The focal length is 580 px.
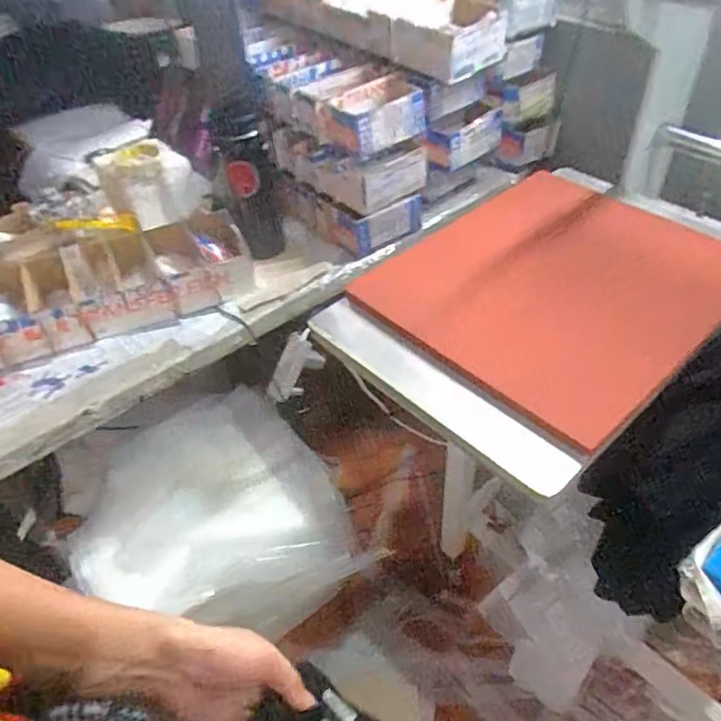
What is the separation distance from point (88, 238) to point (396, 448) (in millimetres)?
1029

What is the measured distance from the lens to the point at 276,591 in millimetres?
1179

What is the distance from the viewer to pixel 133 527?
125.1 centimetres

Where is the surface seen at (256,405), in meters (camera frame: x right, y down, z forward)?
(-0.241, 0.109, 1.367)

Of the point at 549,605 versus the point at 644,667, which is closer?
the point at 549,605

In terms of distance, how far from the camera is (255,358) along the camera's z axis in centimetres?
131.0

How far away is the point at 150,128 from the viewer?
5.587 feet

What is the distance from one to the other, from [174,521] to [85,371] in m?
0.456

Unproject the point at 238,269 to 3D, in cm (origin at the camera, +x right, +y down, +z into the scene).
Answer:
(-21.1, -15.7, 103.9)

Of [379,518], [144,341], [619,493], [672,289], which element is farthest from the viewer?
[379,518]

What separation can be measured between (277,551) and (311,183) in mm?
757

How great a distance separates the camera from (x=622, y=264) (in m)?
0.875

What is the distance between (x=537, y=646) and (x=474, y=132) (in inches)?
39.36

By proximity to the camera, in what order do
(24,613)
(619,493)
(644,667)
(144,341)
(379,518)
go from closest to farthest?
1. (24,613)
2. (619,493)
3. (144,341)
4. (644,667)
5. (379,518)

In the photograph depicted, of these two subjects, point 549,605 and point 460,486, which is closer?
point 549,605

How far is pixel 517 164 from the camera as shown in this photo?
1327 mm

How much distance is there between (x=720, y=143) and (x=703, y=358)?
528 millimetres

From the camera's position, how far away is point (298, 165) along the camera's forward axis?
1187 mm

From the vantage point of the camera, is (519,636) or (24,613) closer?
(24,613)

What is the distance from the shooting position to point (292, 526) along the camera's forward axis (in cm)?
128.4

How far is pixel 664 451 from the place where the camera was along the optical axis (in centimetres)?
73.1

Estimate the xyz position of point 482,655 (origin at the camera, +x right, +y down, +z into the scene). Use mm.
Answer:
(291, 704, 1306)

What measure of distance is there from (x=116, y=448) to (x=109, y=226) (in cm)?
51.6
